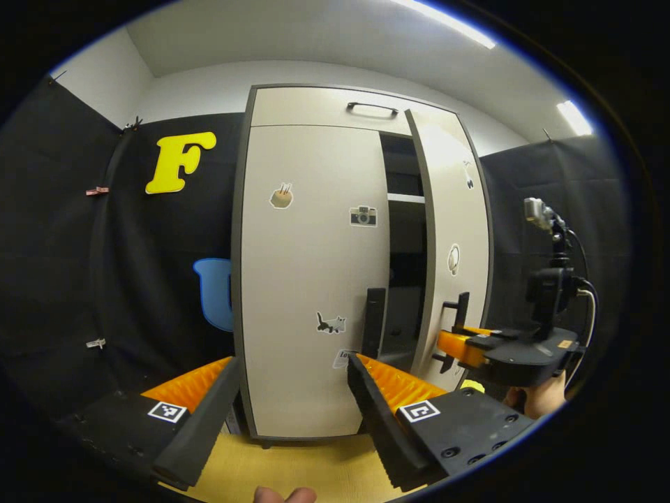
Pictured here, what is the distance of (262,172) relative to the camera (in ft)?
1.203

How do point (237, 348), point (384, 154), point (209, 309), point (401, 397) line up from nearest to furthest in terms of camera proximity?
point (401, 397) < point (237, 348) < point (384, 154) < point (209, 309)

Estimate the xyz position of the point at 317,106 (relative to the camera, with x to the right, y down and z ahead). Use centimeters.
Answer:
(-2.2, -35.8, 39.6)

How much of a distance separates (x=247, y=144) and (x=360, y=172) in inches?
8.79

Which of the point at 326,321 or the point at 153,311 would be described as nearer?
the point at 326,321

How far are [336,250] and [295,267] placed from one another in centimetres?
7.6

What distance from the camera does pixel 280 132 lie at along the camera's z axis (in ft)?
1.241

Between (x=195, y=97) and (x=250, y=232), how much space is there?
107.9 cm

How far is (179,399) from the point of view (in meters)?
0.066

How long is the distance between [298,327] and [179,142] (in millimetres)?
937

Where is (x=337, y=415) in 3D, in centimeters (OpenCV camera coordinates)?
(2.6, 42.3, 38.8)

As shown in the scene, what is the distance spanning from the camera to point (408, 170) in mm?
695

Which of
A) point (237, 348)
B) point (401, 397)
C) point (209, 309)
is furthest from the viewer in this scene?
point (209, 309)

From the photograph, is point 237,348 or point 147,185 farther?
point 147,185

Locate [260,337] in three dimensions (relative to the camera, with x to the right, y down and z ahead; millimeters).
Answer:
(-127, 174, 358)

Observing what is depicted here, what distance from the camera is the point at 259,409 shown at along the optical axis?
357 millimetres

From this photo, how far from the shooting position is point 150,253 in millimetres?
647

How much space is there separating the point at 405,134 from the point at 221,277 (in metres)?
0.764

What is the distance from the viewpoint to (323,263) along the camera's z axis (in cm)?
38.0

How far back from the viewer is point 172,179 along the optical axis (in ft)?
2.200

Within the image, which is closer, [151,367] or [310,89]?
[310,89]

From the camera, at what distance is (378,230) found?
0.398 meters

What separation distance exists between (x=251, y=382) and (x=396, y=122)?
70.0 cm
